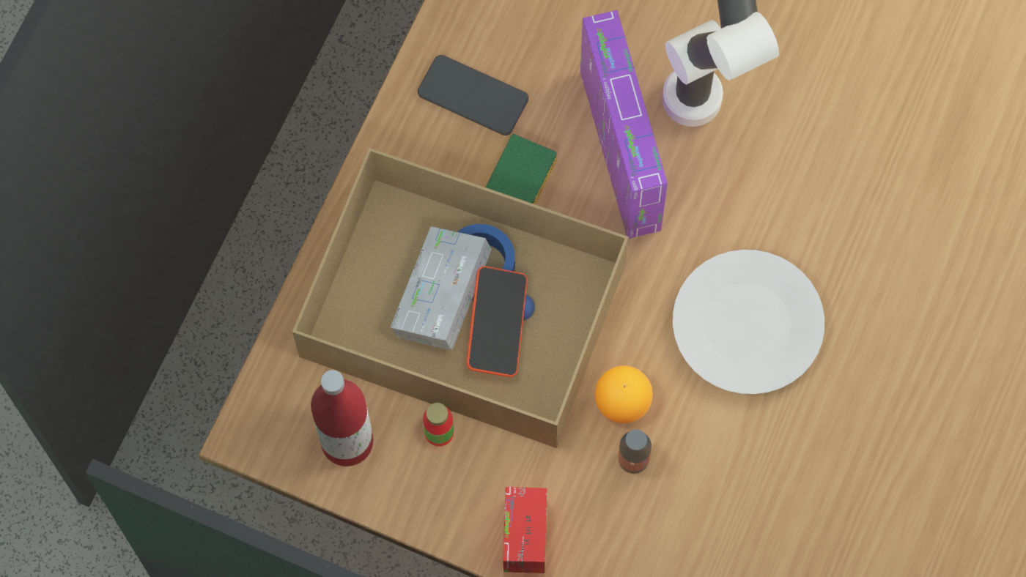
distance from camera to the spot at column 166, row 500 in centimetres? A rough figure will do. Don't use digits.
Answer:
three hundred thirty-one centimetres
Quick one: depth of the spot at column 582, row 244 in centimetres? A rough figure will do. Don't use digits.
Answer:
three hundred eighty-nine centimetres
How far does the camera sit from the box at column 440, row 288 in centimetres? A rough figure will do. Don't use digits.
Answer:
three hundred eighty centimetres
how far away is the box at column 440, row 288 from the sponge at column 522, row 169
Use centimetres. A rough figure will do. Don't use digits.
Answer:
twenty-five centimetres
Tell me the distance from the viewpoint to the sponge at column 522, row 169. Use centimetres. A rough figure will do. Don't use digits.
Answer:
three hundred ninety-three centimetres
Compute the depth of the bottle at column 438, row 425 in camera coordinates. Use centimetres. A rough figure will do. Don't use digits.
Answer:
three hundred seventy-four centimetres
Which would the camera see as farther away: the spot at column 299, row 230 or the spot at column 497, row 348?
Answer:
the spot at column 299, row 230
